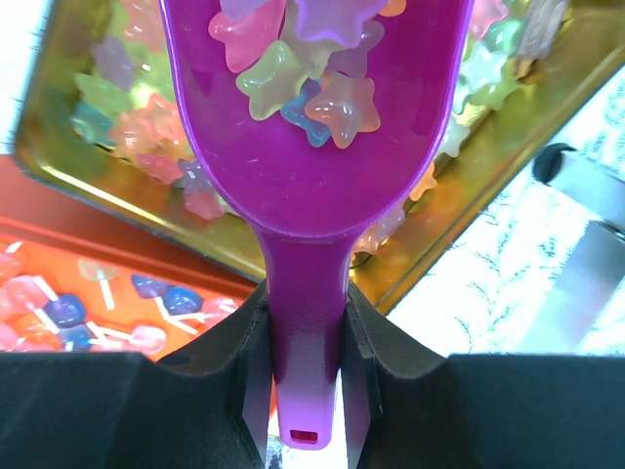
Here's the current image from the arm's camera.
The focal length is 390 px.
shallower of the surface at x=158, y=300 and the scoop at x=322, y=186: The scoop at x=322, y=186
shallower of the surface at x=600, y=142 and the surface at x=271, y=362: The surface at x=271, y=362
shallower of the surface at x=390, y=200 and the surface at x=573, y=310: The surface at x=390, y=200
shallower of the surface at x=430, y=297 and the surface at x=235, y=203: The surface at x=235, y=203
